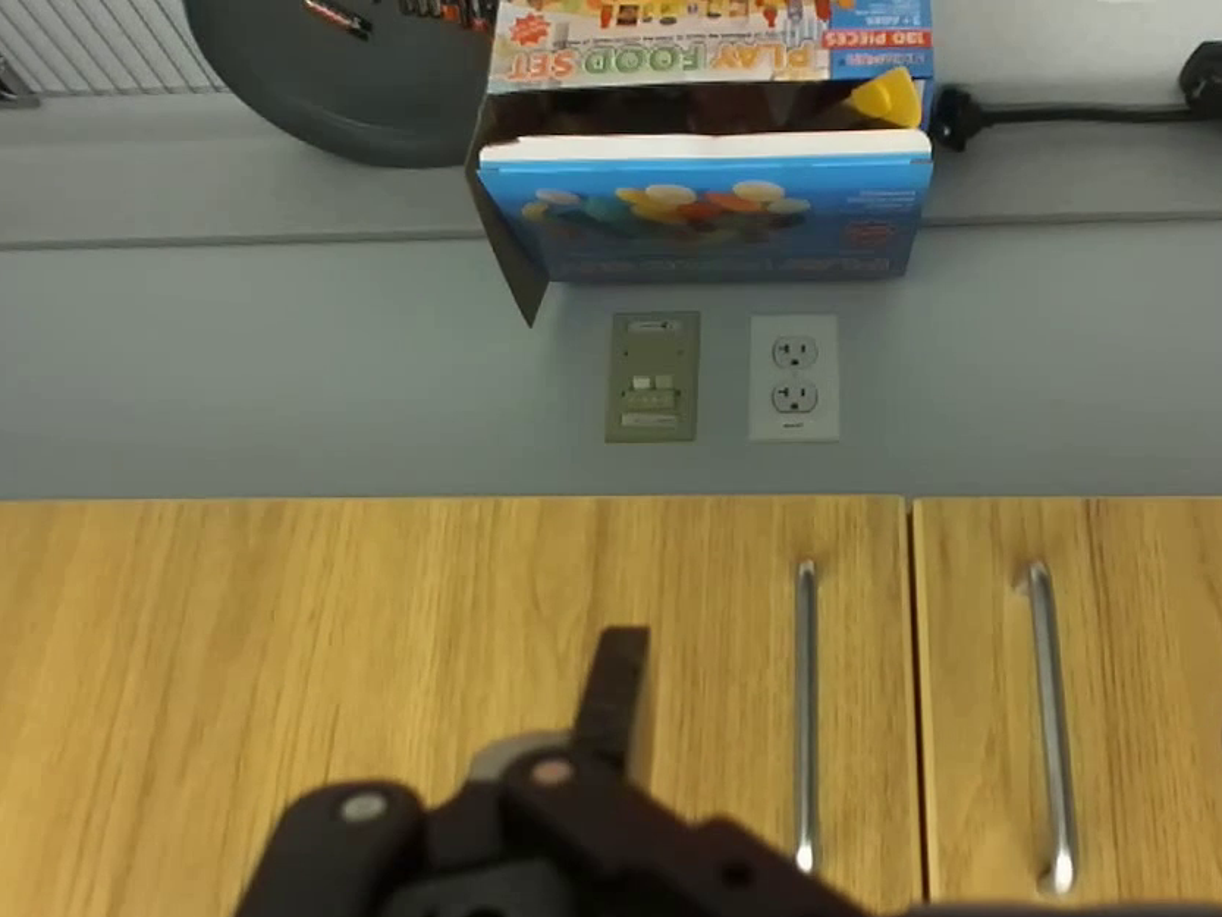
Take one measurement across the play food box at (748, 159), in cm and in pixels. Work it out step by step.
True size: about 28.5 cm
Edges: (471, 159), (930, 159)
Apparent size = 930 - 471 = 459 px
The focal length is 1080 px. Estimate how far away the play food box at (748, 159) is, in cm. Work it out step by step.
Depth = focal length * true size / apparent size = 1080 * 28.5 / 459 = 67.1 cm
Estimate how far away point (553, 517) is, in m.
0.411
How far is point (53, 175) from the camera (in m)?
0.966
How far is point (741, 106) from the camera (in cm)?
68.5
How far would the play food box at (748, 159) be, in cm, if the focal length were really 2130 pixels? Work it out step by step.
Depth = focal length * true size / apparent size = 2130 * 28.5 / 459 = 132.3 cm
